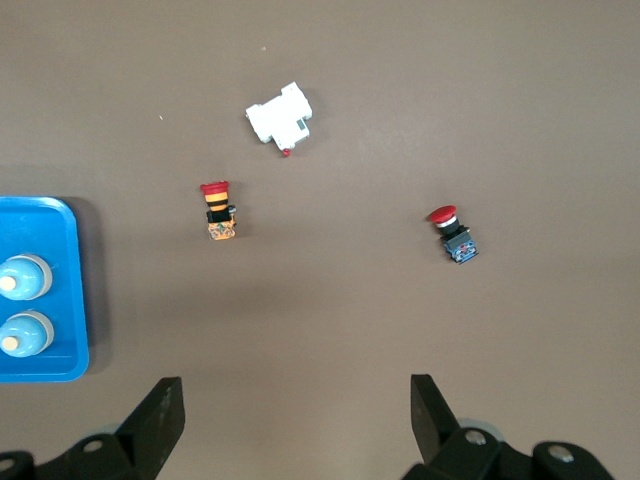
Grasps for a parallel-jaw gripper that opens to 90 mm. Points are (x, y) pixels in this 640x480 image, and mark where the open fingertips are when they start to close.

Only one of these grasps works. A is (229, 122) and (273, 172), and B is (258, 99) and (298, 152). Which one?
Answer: B

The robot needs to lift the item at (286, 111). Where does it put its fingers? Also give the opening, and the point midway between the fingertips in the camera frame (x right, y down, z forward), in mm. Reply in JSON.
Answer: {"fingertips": [[255, 139], [315, 109]], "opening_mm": 90, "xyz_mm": [-50, -157, 521]}

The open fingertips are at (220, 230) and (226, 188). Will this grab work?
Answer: No

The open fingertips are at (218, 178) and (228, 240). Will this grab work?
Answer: Yes

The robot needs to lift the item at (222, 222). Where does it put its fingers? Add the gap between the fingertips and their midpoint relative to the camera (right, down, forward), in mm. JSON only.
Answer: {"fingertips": [[202, 213], [244, 206]], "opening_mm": 59, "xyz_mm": [-137, -44, 538]}

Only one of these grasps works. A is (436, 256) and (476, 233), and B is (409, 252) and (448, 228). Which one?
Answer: A

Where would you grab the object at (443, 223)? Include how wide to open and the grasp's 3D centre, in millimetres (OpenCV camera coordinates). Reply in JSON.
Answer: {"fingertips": [[433, 243], [469, 223]], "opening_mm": 59, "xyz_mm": [185, -12, 553]}

